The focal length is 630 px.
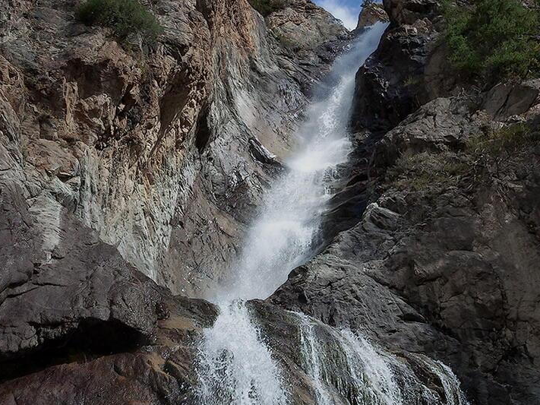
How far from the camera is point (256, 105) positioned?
30.4 metres

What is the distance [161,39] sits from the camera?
18.3m

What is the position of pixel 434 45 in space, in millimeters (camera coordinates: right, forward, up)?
(7025, 26644, 6657)

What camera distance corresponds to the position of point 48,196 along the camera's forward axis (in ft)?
44.1

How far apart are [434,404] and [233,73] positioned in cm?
1998

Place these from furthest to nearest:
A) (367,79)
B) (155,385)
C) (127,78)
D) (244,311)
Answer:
(367,79)
(127,78)
(244,311)
(155,385)

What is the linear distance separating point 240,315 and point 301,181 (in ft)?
42.5

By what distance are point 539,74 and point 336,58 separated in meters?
21.5

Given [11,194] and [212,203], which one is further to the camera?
[212,203]

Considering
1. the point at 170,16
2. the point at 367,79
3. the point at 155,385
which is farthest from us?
the point at 367,79

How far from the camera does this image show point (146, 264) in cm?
1707

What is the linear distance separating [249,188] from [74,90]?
1006cm

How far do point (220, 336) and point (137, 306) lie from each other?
6.22 feet

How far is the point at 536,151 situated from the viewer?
1705 centimetres

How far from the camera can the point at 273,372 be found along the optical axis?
38.1ft

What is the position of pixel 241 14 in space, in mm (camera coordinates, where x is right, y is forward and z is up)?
(-1446, 33625, 9871)

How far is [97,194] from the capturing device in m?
15.5

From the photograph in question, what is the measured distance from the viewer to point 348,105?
109ft

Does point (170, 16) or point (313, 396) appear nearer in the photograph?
point (313, 396)

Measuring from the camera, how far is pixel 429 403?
42.3 ft

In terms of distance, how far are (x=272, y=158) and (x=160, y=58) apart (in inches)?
403

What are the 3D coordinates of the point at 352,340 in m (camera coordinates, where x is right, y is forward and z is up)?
(1.87, 13.87, -3.12)

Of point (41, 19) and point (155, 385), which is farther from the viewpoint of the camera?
point (41, 19)
